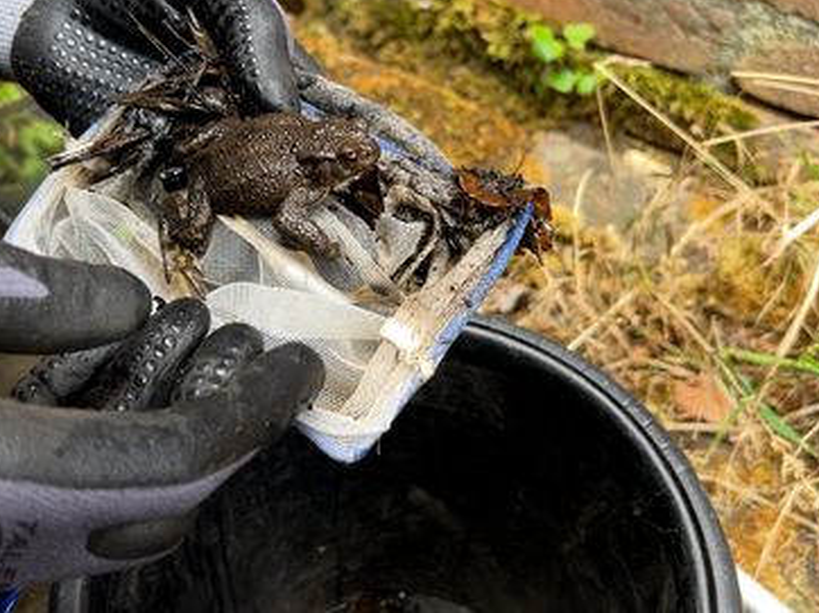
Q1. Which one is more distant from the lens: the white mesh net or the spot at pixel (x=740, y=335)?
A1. The spot at pixel (x=740, y=335)

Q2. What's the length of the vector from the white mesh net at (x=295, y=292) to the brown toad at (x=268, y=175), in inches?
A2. About 2 in

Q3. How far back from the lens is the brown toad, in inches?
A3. About 24 in

